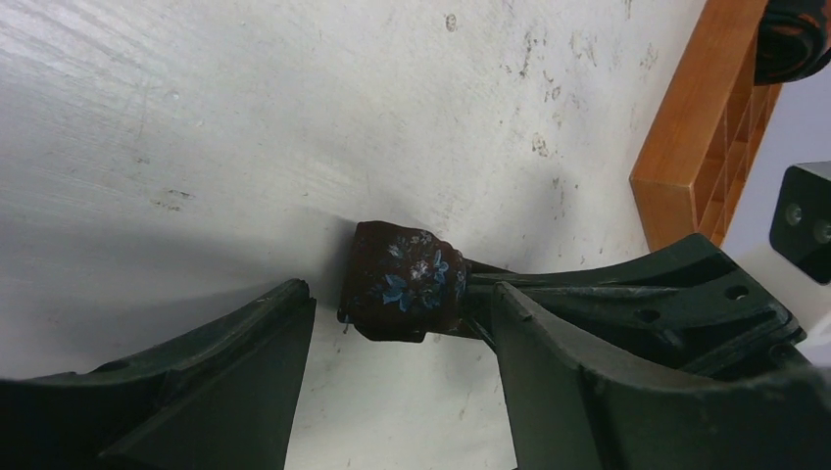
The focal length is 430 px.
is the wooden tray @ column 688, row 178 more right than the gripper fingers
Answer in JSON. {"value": true}
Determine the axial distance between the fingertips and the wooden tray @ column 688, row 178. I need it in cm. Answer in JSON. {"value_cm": 17.6}
